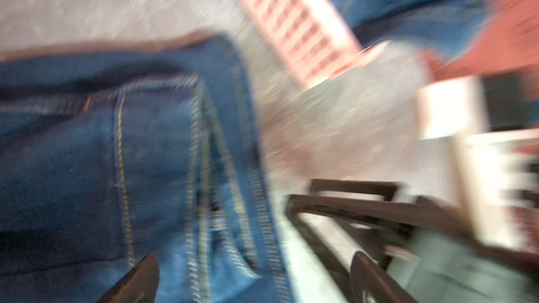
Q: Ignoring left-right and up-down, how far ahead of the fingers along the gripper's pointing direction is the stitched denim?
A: 3.1cm.
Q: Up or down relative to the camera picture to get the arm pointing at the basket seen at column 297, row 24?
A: Up.
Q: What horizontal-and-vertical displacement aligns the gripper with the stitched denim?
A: 9.8cm left, 3.7cm up.
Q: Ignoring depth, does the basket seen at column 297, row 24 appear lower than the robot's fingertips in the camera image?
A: No.
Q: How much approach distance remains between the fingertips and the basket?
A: 16.7cm.
